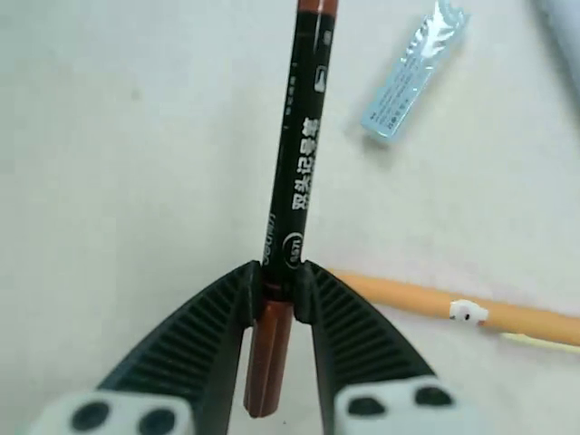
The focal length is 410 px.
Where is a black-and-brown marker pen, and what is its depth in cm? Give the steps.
Pixel: (301, 163)
Opposite edges: (271, 205), (308, 210)
Apparent span = √((308 - 271)² + (210 - 205)²) = 37 px
Actual span ≈ 1.2 cm
Distance from the camera = focal length × actual span / apparent span = 410 × 1.2 / 37 = 13.3 cm
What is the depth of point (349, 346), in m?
0.096
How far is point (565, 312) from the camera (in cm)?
16.4
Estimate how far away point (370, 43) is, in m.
0.201
